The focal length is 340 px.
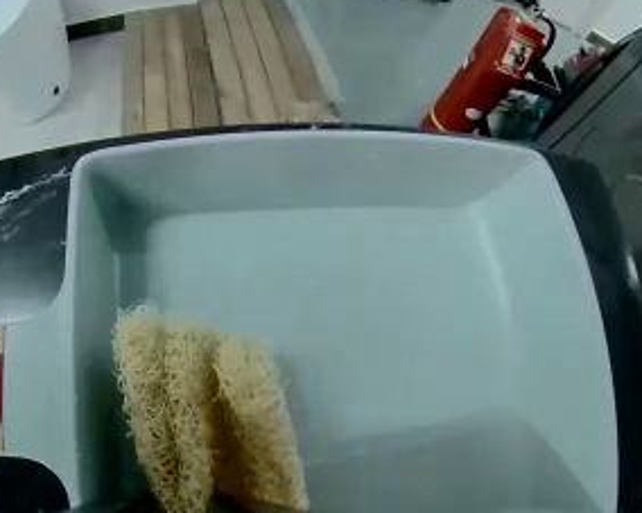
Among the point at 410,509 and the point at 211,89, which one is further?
the point at 211,89

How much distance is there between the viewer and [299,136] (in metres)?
0.125

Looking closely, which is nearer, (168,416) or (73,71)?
(168,416)

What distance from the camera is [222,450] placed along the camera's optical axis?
96 millimetres

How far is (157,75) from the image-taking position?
117.7cm

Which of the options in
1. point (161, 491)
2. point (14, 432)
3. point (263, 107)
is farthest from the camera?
point (263, 107)

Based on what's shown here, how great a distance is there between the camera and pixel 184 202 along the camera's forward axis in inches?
5.26

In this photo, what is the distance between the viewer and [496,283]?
0.570 ft

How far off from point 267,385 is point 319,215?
8.0 centimetres

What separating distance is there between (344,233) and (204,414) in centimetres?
9.8

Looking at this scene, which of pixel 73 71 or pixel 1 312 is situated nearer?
pixel 1 312

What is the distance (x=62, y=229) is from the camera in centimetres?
12.3

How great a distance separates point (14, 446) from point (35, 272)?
0.272 ft

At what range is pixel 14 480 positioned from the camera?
0.245 ft

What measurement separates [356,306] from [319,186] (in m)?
0.052

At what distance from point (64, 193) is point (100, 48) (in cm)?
171.1

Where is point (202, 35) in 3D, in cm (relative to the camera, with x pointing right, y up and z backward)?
(-42.2, 95.7, -131.3)

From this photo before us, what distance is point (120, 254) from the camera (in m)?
0.123

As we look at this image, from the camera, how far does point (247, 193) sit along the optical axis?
0.140m

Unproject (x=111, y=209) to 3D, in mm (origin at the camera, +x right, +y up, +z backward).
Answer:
(-80, 22, -118)

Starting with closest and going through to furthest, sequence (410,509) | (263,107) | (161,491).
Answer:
(161,491) < (410,509) < (263,107)

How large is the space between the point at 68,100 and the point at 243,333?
1562 millimetres

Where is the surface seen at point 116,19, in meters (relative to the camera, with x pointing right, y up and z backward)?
(-0.829, 1.173, -1.296)
